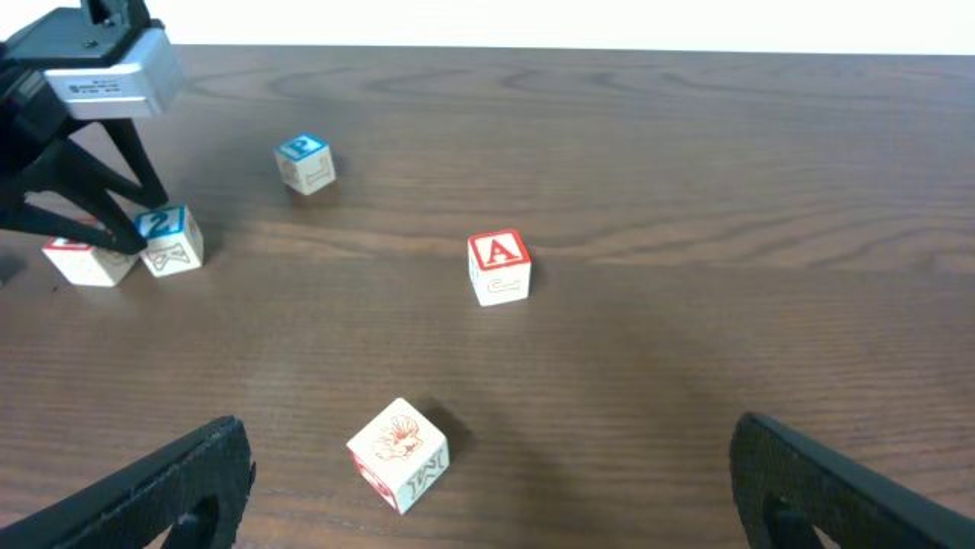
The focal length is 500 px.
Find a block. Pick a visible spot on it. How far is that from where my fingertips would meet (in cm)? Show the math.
Where the fingertips would meet: at (481, 454), depth ≈ 9.5 cm
Block: at (401, 456), depth ≈ 20.1 cm
Forward = object depth − fingertip depth = 20.1 − 9.5 = 10.6 cm
Right of the fingertips ≈ -3.3 cm
Down from the fingertips ≈ 4.0 cm
Distance = √(forward² + right² + down²) = √(10.6² + (-3.3)² + 4.0²) = 11.8 cm
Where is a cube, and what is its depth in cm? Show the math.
Pixel: (498, 261)
Edges: (493, 232), (506, 301)
Size in the image = √((506 − 493)² + (301 − 232)²) = 70 px
True size ≈ 4.1 cm
Distance from the camera = focal length × true size / size in the image = 500 × 4.1 / 70 = 29.3 cm
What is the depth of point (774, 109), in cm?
46.1
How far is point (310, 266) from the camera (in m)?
0.318
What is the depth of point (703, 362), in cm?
26.7
